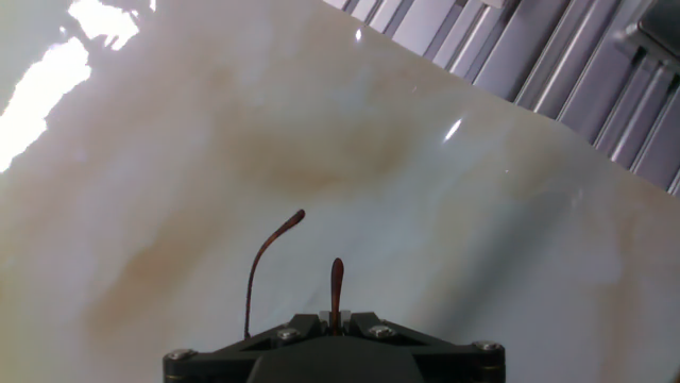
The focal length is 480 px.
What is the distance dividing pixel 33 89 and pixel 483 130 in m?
0.367

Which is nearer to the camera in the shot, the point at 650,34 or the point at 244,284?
the point at 244,284

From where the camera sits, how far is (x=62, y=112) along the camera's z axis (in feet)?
1.257

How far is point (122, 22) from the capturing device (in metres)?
0.392

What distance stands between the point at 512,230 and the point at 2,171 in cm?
41.2

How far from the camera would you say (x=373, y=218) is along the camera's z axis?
0.396 metres

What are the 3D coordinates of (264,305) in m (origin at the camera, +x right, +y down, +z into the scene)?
(-0.063, 0.095, 0.385)

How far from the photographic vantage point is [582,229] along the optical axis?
409 millimetres

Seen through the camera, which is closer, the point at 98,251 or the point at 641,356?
the point at 98,251

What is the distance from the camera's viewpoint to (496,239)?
401 mm

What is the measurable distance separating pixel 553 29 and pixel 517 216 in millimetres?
167

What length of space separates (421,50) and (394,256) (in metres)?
0.177

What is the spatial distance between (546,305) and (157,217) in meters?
0.326

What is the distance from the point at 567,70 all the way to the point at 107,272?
417 millimetres

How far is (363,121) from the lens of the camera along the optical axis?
401 millimetres

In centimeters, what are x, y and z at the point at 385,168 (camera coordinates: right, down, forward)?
(3.5, -1.6, 39.9)

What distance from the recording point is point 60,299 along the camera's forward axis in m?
0.374

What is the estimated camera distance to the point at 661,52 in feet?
1.367

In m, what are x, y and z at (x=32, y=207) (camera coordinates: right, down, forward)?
(-0.243, 0.016, 0.377)

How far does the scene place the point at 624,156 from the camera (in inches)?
16.47
